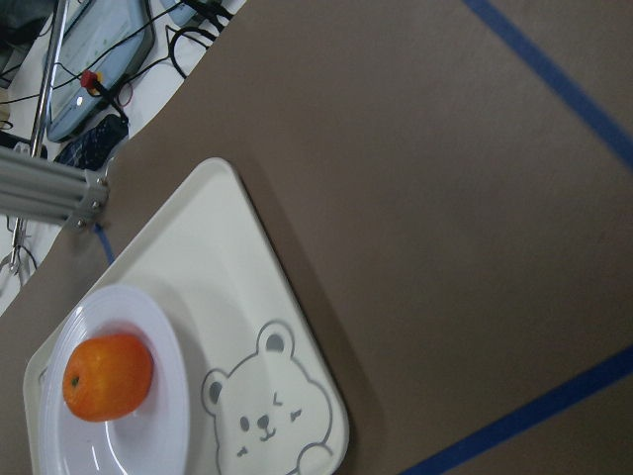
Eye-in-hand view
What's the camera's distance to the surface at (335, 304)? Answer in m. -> 0.308 meters
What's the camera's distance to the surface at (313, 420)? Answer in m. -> 0.302 meters
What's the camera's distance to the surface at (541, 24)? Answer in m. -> 0.258 meters
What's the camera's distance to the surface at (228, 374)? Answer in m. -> 0.354 meters
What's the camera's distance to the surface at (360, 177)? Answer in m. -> 0.314 meters
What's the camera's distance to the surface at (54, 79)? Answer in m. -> 0.840 meters
